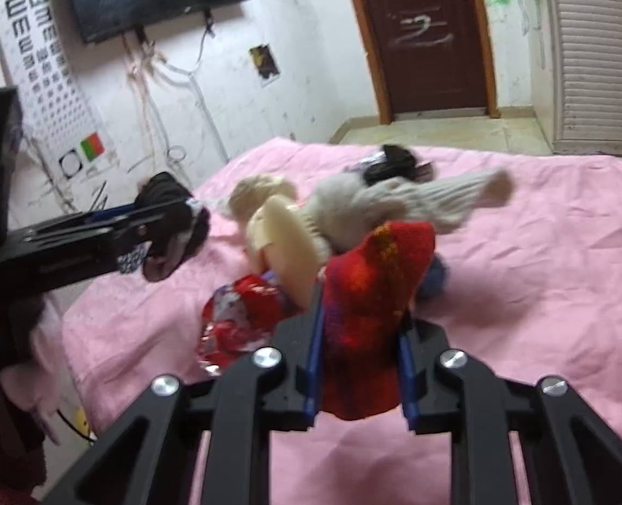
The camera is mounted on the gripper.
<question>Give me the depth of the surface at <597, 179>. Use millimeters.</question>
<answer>That's 203 millimeters.</answer>
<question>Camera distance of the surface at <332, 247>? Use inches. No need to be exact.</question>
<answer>Approximately 8 inches.</answer>
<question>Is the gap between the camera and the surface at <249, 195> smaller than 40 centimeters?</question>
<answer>Yes.</answer>
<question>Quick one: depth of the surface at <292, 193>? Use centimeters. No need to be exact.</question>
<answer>26 centimeters or so.</answer>
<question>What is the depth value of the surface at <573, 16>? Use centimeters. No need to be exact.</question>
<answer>The depth is 89 centimeters.</answer>
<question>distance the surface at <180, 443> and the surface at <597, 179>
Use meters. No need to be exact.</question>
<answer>Approximately 0.33 meters.</answer>
